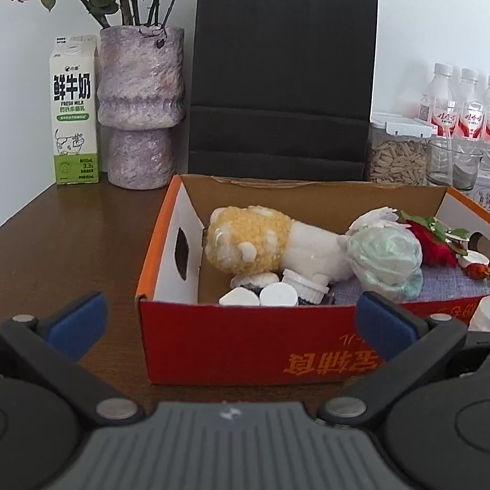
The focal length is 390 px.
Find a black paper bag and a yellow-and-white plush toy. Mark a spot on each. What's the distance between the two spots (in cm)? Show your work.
Black paper bag: at (283, 47), depth ≈ 50.6 cm
Yellow-and-white plush toy: at (248, 240), depth ≈ 29.9 cm
Gap in the image plane ≈ 24.7 cm
Depth gap = 50.6 - 29.9 = 20.7 cm
Distance = sqrt(gap in the image plane^2 + depth gap^2) = sqrt(24.7^2 + 20.7^2) = 32.2 cm
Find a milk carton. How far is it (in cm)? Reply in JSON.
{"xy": [73, 54], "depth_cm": 53.0}
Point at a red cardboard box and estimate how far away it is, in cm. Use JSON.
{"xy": [198, 342], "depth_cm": 21.5}
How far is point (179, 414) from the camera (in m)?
0.057
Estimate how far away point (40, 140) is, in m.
0.672
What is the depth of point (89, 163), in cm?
58.7
